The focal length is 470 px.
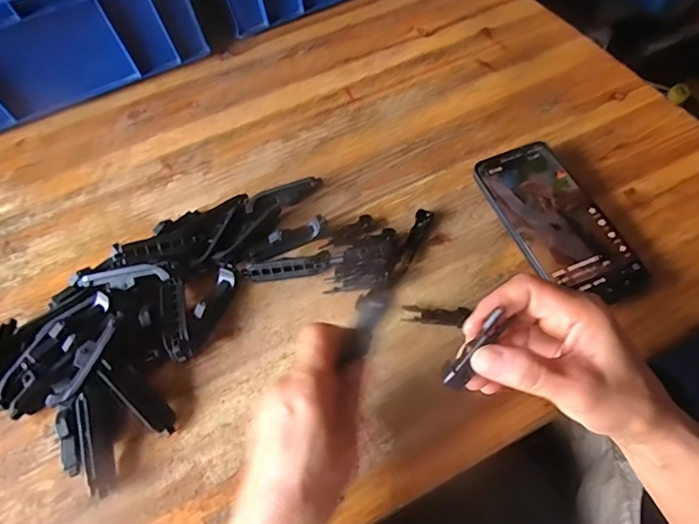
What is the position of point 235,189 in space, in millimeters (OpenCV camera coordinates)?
(-111, -71, 468)

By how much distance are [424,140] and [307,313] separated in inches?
8.60

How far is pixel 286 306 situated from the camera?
38.8 cm

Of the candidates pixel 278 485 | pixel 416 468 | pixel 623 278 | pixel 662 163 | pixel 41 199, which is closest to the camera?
pixel 278 485

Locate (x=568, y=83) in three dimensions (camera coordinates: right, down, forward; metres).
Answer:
(0.243, -0.198, 0.499)

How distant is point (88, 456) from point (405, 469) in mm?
216

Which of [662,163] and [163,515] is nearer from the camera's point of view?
[163,515]

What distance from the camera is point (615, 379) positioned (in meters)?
0.231

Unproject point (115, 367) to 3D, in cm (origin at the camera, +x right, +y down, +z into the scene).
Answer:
(-16.8, 7.7, 34.9)

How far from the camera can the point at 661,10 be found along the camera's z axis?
0.977 m

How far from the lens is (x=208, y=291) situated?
0.400 metres

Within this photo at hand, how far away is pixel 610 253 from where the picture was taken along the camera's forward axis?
14.12 inches

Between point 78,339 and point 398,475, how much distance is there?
9.97 inches

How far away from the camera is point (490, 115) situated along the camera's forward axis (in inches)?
18.94

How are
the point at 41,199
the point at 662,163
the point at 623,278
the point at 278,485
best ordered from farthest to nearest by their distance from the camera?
the point at 41,199
the point at 662,163
the point at 623,278
the point at 278,485

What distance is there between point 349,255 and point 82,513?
0.839 ft

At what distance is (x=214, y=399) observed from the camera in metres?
0.351

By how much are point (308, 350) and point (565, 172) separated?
0.288m

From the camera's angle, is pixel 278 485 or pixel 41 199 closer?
pixel 278 485

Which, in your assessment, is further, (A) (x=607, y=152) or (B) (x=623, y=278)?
(A) (x=607, y=152)

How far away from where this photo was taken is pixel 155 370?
0.358 metres

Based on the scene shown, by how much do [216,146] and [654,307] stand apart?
1.425 feet

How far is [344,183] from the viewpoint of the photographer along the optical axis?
0.453 metres
